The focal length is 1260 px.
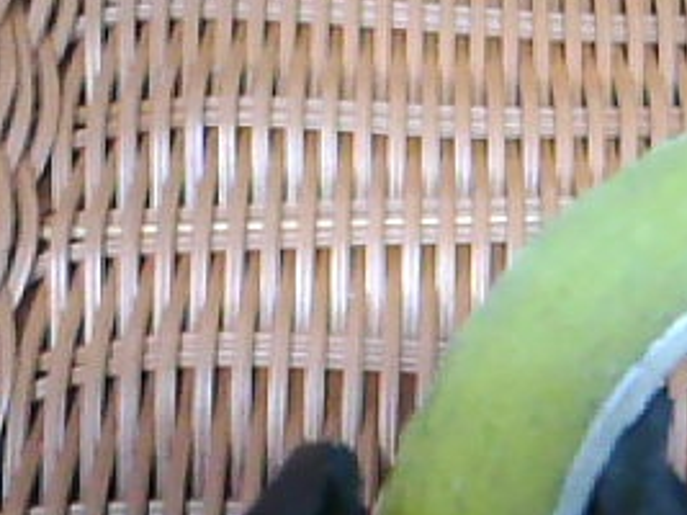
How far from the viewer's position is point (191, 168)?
0.202m

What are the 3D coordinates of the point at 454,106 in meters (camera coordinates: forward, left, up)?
(0.206, -0.018, 0.025)

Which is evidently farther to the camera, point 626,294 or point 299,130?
point 299,130

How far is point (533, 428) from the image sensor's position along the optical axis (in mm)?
111

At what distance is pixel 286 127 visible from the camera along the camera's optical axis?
20.4cm

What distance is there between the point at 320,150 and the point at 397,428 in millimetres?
48

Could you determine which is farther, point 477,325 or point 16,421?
point 16,421

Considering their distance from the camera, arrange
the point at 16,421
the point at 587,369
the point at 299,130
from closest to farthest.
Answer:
1. the point at 587,369
2. the point at 16,421
3. the point at 299,130

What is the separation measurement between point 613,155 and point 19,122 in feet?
0.302

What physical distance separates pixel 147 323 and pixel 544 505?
0.307ft

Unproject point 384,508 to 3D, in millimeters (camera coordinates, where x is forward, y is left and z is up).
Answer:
(116, -4, -23)

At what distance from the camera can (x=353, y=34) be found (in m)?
0.212

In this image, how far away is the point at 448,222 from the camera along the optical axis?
197 millimetres

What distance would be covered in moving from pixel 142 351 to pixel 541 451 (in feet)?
0.296

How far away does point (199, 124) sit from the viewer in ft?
0.670

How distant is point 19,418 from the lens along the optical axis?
0.184 m

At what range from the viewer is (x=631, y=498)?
104 millimetres

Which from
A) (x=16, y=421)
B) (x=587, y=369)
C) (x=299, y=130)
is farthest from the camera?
(x=299, y=130)

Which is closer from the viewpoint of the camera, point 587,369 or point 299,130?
point 587,369

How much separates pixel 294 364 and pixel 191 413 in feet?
0.053

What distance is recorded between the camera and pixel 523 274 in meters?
0.116

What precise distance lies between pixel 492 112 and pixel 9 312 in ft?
0.263

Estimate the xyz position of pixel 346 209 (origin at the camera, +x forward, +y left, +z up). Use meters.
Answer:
(0.198, 0.000, 0.007)
